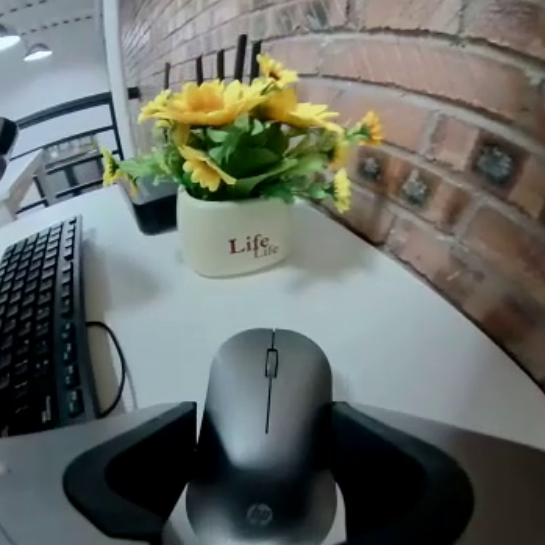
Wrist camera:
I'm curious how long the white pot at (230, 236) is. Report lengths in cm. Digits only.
11.0

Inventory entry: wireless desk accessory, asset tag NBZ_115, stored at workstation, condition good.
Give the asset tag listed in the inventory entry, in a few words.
NBZ_115

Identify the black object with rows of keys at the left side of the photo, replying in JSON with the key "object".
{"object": "keyboard"}

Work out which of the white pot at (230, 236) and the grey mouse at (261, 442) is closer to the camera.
grey mouse

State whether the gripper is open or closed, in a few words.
Open, around the mouse

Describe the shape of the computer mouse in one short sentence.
It is an elongated oval with rounded ends.

